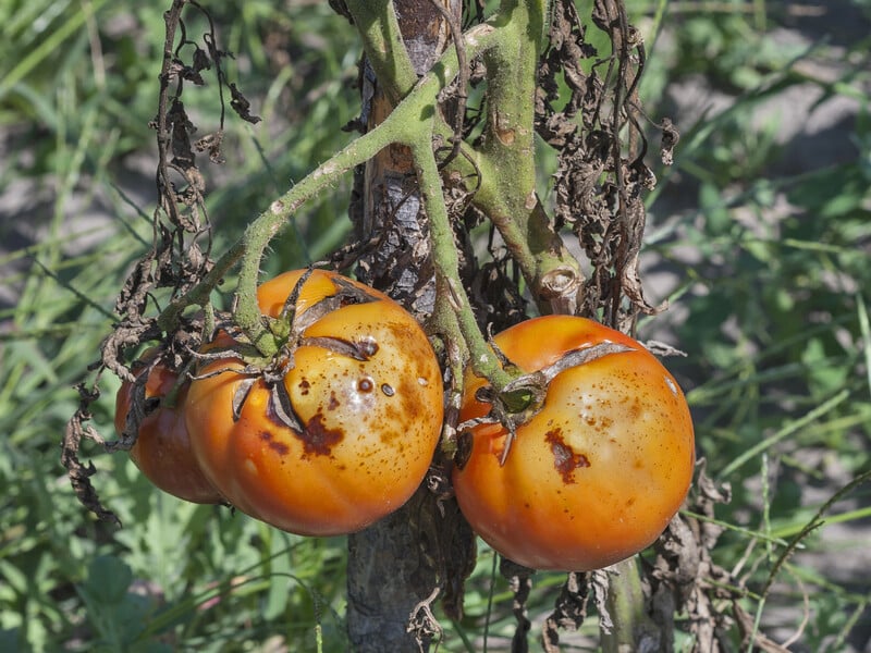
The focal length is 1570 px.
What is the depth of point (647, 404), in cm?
48.4
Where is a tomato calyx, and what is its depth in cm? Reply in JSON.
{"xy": [287, 348], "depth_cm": 46.9}
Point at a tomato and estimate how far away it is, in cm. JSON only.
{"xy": [323, 414], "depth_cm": 46.3}
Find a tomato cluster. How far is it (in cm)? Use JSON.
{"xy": [390, 427], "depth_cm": 46.6}
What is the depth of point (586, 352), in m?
0.494
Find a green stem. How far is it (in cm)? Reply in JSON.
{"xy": [451, 268], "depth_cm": 47.9}
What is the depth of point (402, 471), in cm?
47.2
